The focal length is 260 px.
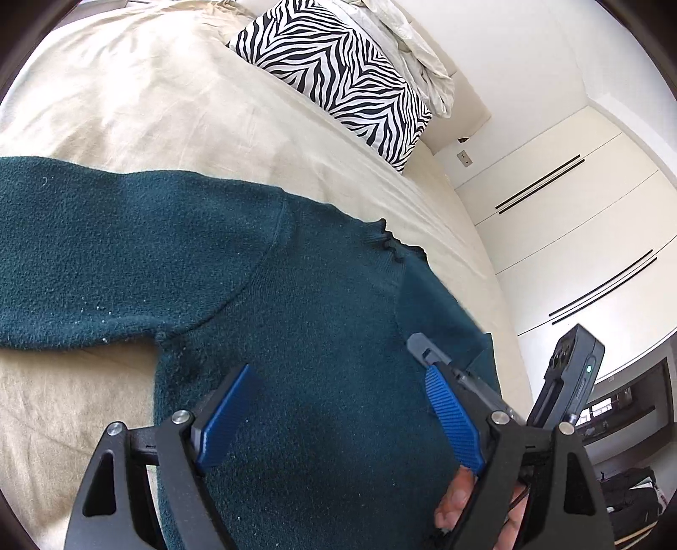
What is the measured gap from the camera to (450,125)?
1.553m

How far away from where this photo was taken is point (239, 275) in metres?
0.168

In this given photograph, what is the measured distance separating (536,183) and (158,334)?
238.0 cm

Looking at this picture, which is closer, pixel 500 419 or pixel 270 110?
pixel 500 419

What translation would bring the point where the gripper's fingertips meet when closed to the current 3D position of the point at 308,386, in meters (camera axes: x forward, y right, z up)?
(0.039, -0.020, -0.029)

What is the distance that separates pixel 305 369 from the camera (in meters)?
0.174

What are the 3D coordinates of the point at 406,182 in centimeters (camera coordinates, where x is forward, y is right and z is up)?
(63.2, 18.3, 29.6)

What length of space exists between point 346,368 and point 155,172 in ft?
0.707

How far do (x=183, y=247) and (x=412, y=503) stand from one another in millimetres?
279

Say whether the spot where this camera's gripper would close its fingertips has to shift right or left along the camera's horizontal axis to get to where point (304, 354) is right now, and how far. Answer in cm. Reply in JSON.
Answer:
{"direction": "left", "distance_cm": 2.4}

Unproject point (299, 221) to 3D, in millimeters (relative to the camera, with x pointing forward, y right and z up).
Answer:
(231, -35, 66)

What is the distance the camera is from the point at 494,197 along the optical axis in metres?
1.819

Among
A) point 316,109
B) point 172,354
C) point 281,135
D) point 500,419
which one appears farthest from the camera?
point 316,109

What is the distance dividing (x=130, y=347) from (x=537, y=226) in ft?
7.179

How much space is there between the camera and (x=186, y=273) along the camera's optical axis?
141 mm

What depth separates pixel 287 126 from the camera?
0.317m

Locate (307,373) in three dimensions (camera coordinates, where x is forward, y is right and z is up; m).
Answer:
(0.174, -0.021, -0.055)

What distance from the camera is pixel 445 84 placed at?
637mm

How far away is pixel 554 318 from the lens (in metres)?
1.275

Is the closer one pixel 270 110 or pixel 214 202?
pixel 214 202

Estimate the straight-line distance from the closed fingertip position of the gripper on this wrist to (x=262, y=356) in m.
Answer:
0.054

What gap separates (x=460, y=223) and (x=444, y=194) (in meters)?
0.150

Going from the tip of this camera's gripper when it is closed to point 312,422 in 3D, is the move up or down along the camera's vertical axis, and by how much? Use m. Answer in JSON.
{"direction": "down", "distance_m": 0.051}

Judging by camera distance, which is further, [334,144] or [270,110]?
[334,144]

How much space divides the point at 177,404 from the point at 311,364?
9.7 cm

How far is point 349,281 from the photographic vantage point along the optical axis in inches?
9.93

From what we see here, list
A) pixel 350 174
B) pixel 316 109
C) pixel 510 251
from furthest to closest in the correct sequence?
pixel 510 251, pixel 316 109, pixel 350 174
